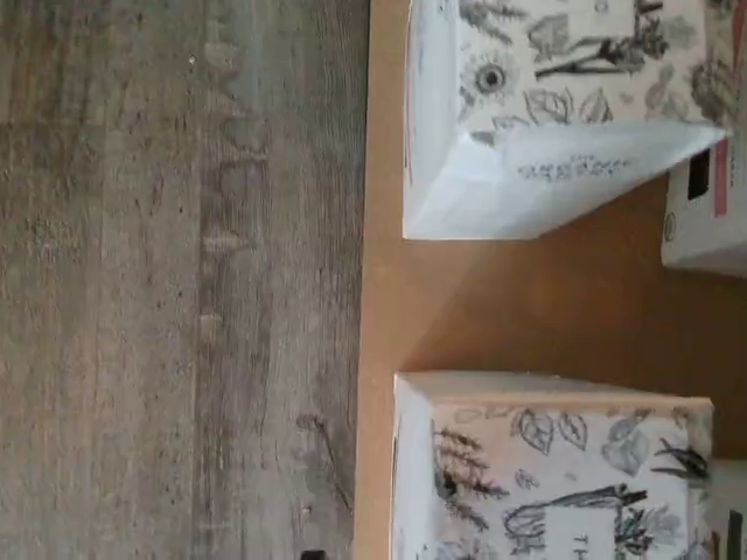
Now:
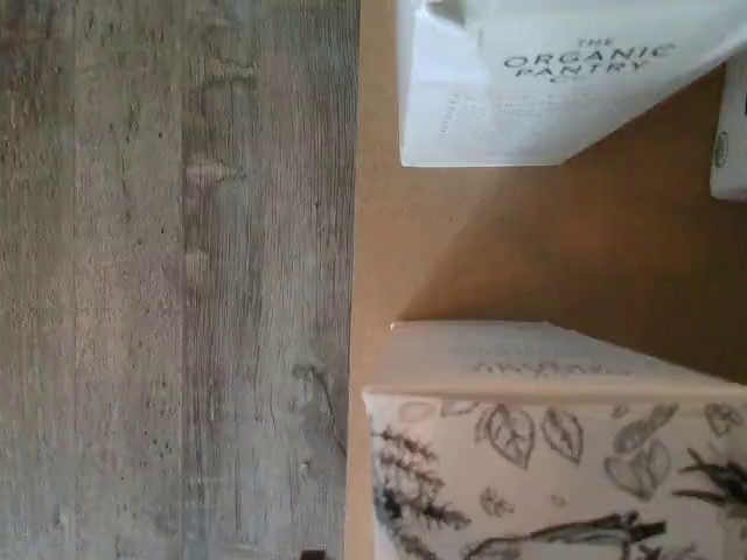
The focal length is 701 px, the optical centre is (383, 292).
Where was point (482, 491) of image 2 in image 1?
[516, 471]
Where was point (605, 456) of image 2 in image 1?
[602, 444]
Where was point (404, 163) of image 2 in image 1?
[405, 236]
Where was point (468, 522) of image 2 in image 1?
[507, 494]
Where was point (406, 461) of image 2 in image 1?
[460, 451]
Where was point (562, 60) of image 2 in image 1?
[558, 168]
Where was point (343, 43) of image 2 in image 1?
[344, 133]
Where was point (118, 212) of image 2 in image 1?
[140, 278]
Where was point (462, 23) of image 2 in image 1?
[492, 145]
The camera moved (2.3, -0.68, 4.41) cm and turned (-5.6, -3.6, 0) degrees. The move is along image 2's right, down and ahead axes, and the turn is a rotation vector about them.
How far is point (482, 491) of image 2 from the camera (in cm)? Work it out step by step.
Match in image 1: (516, 471)
Lens distortion: small
Corrected for the turn = (516, 471) rotated by (5.6, 3.6, 0) degrees = (559, 402)
Disparity in y = 402 - 491 = -89 px
Pixels from centre = 402 - 292 = 110 px
Depth = (focal length × move down - pixels from centre × move ahead) / disparity = (701 × (-0.68) - 110 × 4.41) / (-89) = (-476.68 - 485.1) / (-89) = -961.78 / (-89) = 10.8 cm
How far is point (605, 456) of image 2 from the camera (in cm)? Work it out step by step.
Match in image 1: (602, 444)
Lens distortion: small
Corrected for the turn = (602, 444) rotated by (5.6, 3.6, 0) degrees = (647, 376)
Disparity in y = 376 - 456 = -80 px
Pixels from centre = 376 - 292 = 84 px
Depth = (focal length × move down - pixels from centre × move ahead) / disparity = (701 × (-0.68) - 84 × 4.41) / (-80) = (-476.68 - 370.44) / (-80) = -847.12 / (-80) = 10.6 cm
